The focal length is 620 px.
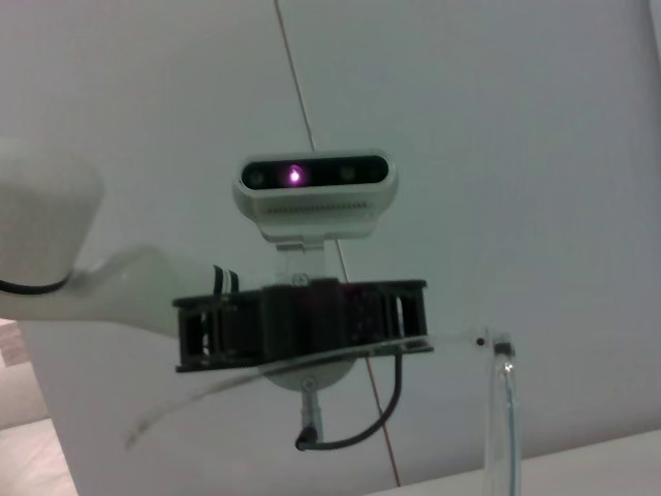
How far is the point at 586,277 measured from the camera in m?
0.667

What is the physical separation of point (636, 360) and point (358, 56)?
0.438m

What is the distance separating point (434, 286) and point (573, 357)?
17.0cm

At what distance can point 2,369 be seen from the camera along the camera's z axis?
11.218 ft

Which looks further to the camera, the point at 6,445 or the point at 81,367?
the point at 6,445

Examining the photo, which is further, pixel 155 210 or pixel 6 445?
pixel 6 445

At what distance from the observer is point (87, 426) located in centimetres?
70.6

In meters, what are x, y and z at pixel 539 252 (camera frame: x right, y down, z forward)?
(0.214, 0.003, 0.663)

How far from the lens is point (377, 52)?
2.058 ft

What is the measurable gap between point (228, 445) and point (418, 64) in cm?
46.1

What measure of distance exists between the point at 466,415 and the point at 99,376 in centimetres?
40.6

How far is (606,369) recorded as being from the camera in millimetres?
684

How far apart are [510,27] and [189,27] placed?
318 millimetres

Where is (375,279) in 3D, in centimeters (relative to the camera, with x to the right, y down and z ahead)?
(4.1, 3.2, 66.7)

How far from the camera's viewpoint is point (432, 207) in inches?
25.77

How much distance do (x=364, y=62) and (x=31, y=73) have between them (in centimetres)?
33.4

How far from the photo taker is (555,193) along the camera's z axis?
653 millimetres

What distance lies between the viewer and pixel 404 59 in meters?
0.628

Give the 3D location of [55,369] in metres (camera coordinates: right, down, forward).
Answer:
(-0.310, 0.132, 0.695)

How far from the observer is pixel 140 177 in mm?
650
